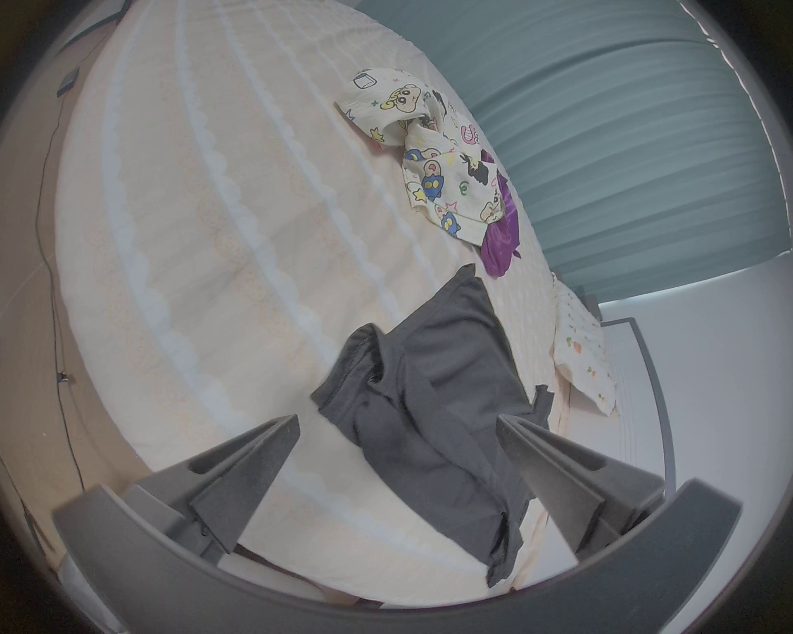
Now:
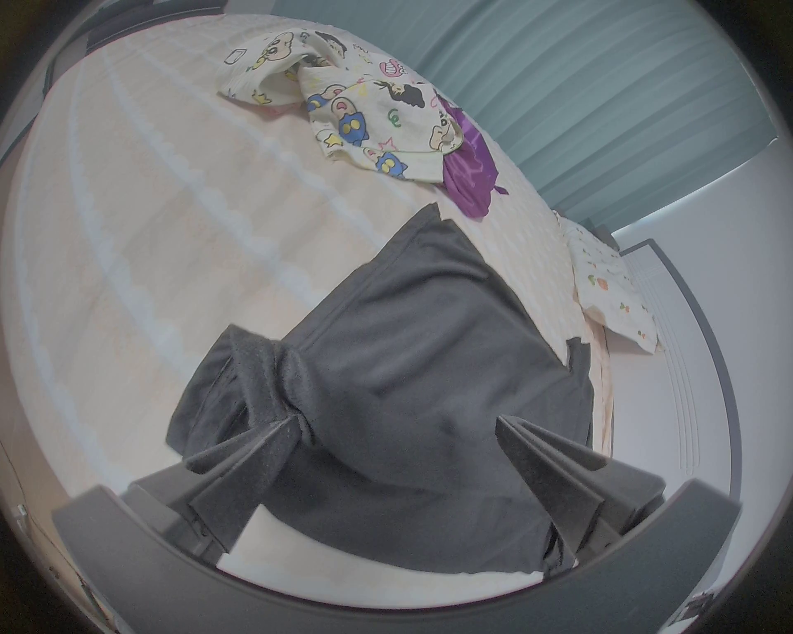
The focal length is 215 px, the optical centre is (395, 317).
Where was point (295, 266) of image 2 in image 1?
[391, 292]
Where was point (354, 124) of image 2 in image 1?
[435, 183]
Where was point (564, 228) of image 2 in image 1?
[558, 290]
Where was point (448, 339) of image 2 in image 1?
[465, 363]
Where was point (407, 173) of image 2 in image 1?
[458, 234]
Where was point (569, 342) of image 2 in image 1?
[537, 387]
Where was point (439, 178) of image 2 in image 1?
[479, 243]
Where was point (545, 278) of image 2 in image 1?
[531, 333]
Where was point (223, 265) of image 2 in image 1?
[350, 278]
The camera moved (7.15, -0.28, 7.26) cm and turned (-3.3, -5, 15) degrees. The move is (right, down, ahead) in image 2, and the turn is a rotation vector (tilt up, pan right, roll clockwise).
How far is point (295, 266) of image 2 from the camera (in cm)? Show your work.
Match in image 1: (391, 292)
Lens distortion: small
Corrected for the turn = (391, 292) rotated by (3.3, 5, -15) degrees = (402, 279)
Parallax in x = 402 - 295 = 107 px
Pixels from centre = 402 - 395 = 7 px
Depth = (focal length * move right - pixels from centre * move ahead) / parallax = (215 * 7.15 - 7 * 7.26) / 107 = (1537.25 - 50.82) / 107 = 1486.43 / 107 = 13.9 cm
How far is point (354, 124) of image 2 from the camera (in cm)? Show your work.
Match in image 1: (435, 183)
Lens distortion: too large to triangulate
Depth by eye: about 18.4 cm
